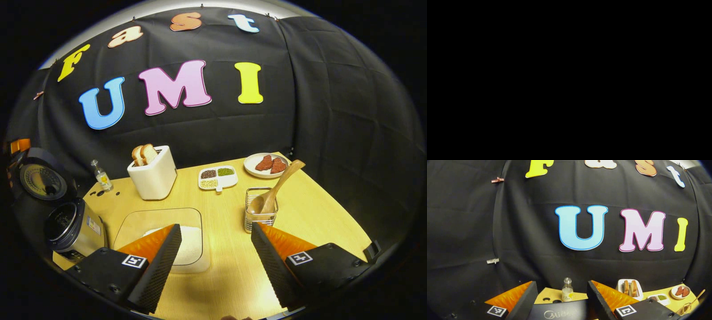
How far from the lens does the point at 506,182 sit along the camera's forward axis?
0.725 m

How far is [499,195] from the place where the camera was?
0.722 meters

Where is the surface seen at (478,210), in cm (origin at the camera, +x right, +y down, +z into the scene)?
(-64.6, -23.6, 55.3)

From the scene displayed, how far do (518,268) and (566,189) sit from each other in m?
0.740

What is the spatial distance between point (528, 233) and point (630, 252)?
0.706 m

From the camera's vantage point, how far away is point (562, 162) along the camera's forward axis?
66.0 centimetres

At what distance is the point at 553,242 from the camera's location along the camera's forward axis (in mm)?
707

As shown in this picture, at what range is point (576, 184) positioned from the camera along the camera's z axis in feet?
2.152

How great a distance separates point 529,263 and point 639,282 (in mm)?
818

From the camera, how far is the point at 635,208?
1.964 ft

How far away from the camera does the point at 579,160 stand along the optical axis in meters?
0.636

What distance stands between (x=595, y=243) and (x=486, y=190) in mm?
934

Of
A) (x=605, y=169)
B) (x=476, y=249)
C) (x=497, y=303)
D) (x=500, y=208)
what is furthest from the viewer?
(x=500, y=208)

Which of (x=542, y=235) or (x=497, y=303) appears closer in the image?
(x=497, y=303)

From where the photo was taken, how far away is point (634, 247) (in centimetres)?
62.0

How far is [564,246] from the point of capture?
2.281 feet

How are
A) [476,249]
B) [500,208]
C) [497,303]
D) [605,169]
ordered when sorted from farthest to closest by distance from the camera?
[500,208] > [605,169] > [476,249] > [497,303]

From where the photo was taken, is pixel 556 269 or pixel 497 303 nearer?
pixel 497 303

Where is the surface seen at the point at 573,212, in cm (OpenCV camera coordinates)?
(2.9, -19.6, 67.5)

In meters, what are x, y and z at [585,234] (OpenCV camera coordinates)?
(0.101, -0.034, 0.671)

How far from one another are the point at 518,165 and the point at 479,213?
0.624 metres

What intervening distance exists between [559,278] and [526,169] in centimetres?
104.9
